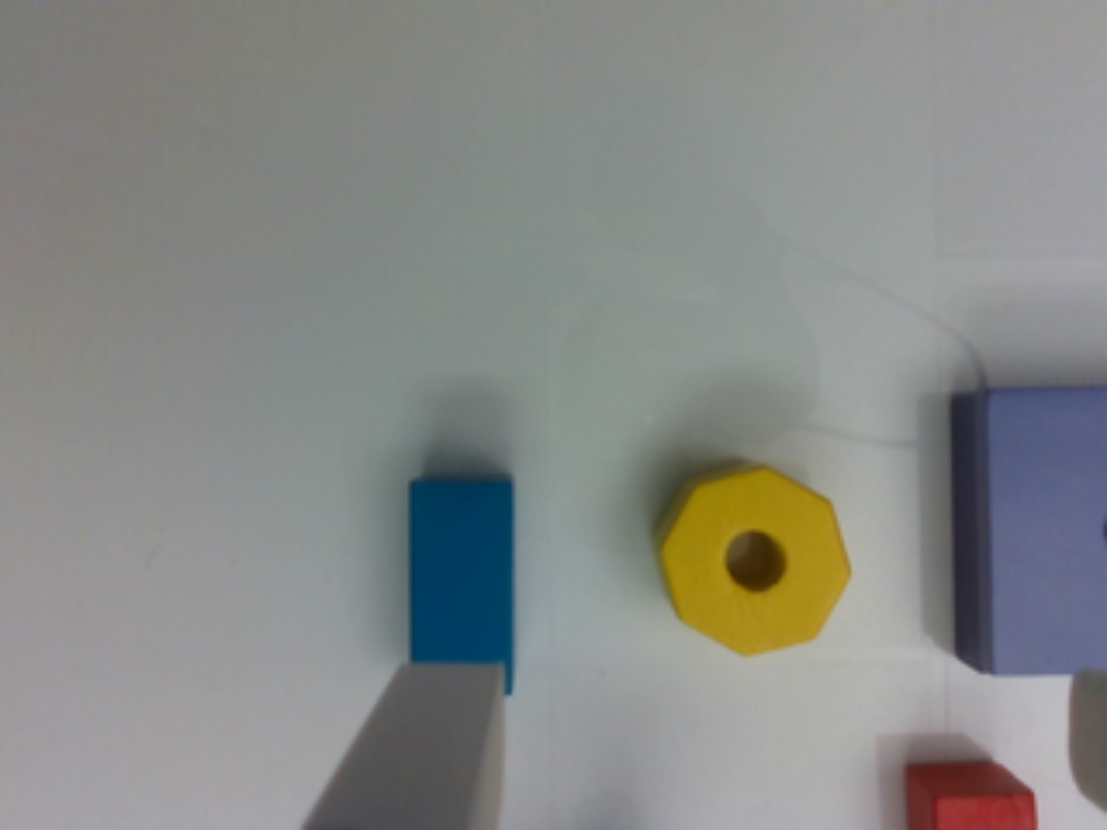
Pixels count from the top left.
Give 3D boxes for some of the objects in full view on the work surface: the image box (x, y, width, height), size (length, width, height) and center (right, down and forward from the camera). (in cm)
1. yellow heptagonal nut: [657, 467, 194, 190], [5.0, 4.9, 2.9], [5.6, 4.0, 30.7] cm

